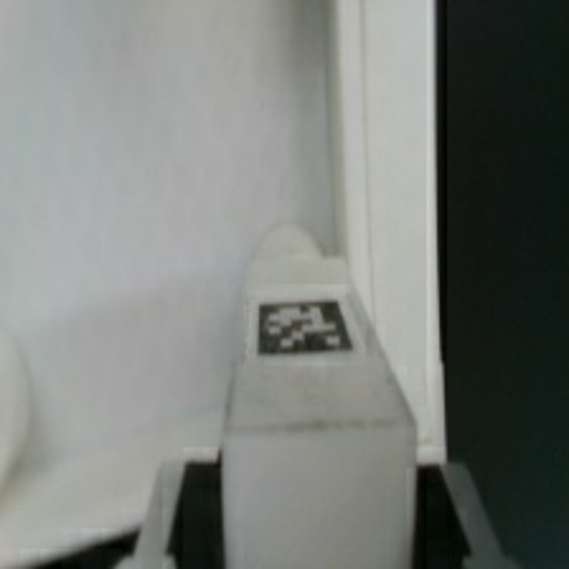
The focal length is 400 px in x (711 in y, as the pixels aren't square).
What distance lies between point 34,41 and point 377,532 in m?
0.139

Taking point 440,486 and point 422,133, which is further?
point 422,133

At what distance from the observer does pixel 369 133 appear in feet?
0.390

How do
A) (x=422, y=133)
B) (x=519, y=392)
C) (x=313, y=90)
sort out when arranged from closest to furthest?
(x=422, y=133)
(x=313, y=90)
(x=519, y=392)

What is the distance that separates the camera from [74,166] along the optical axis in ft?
0.461

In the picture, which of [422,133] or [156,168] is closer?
[422,133]

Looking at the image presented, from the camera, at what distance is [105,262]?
0.146 m

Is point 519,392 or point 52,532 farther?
point 519,392

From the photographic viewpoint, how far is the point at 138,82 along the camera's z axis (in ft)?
0.453

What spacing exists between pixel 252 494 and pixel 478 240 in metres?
0.123

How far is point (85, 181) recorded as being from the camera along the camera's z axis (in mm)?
142

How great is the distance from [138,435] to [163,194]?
0.055m

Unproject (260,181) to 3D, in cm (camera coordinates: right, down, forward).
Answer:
(-1.0, -2.0, 14.5)

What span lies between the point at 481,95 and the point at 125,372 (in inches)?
5.65

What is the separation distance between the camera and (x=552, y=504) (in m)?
0.173

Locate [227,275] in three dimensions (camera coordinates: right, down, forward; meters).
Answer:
(-0.023, -0.001, 0.150)

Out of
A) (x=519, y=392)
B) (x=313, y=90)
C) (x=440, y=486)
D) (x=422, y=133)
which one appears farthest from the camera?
(x=519, y=392)

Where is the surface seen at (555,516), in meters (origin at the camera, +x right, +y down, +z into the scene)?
(0.116, 0.058, 0.174)

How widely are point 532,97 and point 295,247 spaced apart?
3.60 inches

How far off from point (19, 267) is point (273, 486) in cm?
12.7

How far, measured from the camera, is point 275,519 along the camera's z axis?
63 millimetres

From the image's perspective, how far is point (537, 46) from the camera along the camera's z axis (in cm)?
14.4

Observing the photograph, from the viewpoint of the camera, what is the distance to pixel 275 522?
63mm
